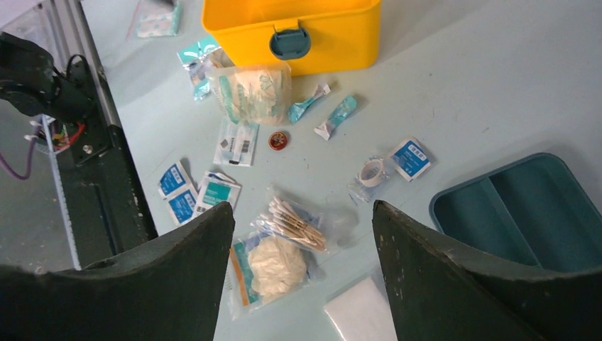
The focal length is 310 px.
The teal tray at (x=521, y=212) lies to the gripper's right.
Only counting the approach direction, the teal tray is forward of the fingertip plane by 10 cm.
